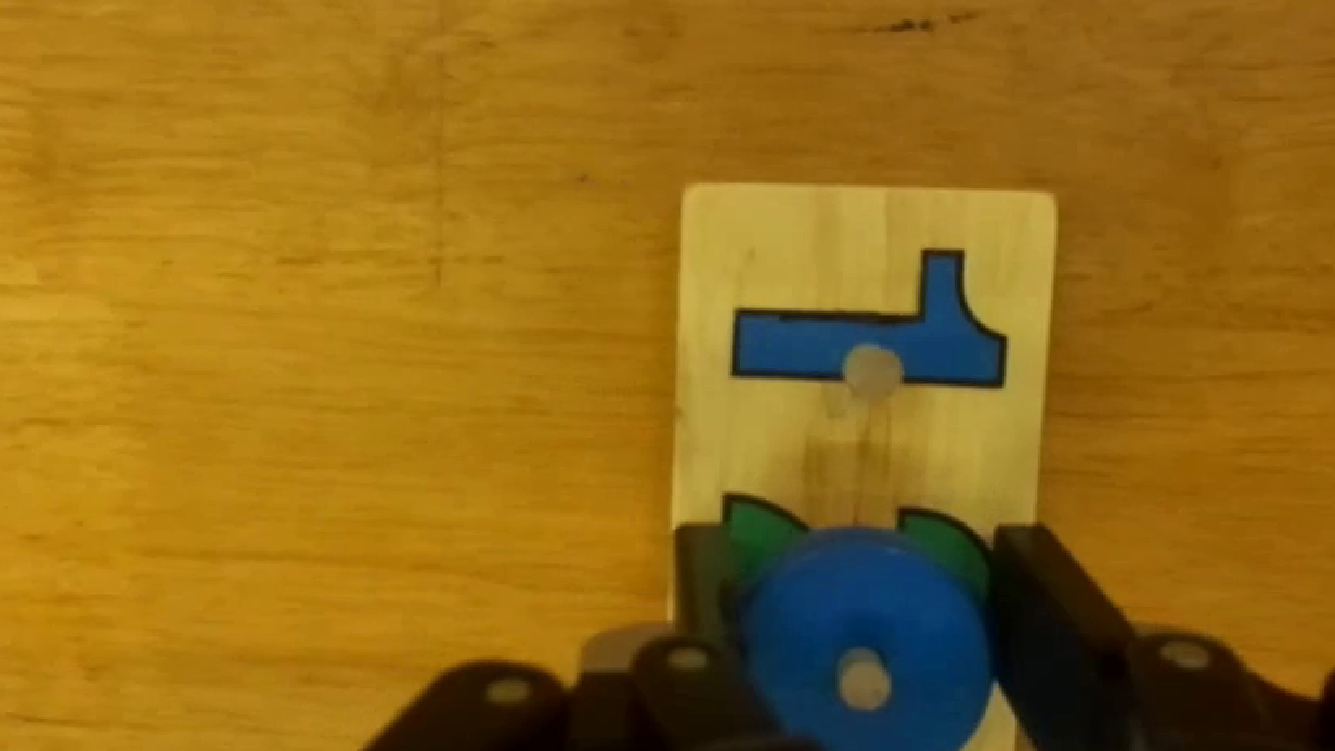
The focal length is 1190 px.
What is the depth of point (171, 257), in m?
0.187
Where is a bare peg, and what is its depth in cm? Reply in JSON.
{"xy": [875, 373], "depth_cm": 17.9}
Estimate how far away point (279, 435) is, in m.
0.191
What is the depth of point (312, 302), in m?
0.187
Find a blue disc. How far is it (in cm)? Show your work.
Location: (863, 587)
Opposite edges: (771, 561), (969, 738)
Apparent size = √((969 − 771)² + (738 − 561)²) = 266 px
Actual size ≈ 3.5 cm
Depth = focal length × actual size / apparent size = 1190 × 3.5 / 266 = 15.7 cm
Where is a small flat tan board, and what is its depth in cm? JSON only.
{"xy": [758, 442], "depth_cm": 18.2}
